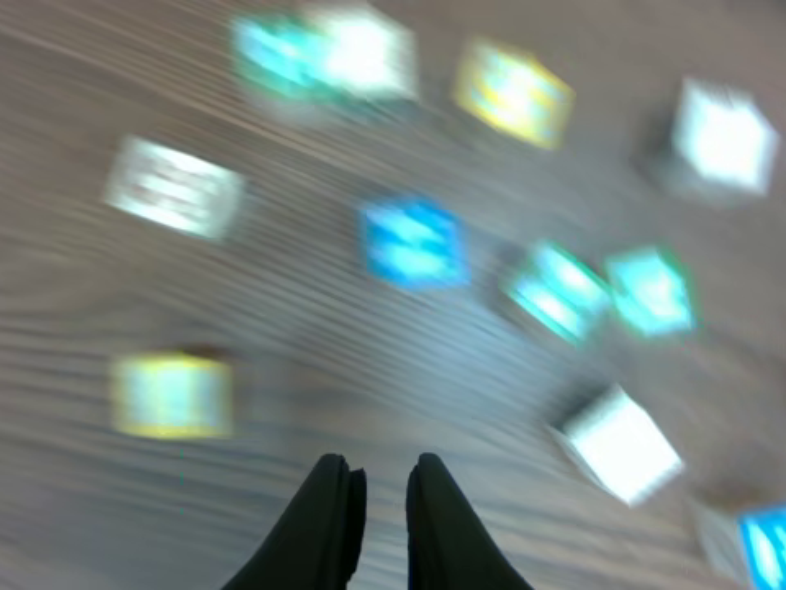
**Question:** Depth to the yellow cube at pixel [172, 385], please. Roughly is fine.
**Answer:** 21 centimetres

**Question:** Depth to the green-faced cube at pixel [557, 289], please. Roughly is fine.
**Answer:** 21 centimetres

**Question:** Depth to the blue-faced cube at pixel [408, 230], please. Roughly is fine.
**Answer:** 21 centimetres

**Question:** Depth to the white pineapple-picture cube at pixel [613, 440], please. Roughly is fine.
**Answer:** 21 centimetres

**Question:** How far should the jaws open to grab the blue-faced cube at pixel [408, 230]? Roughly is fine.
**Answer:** 4 centimetres

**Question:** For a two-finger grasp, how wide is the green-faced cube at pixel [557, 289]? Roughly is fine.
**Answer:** 3 centimetres

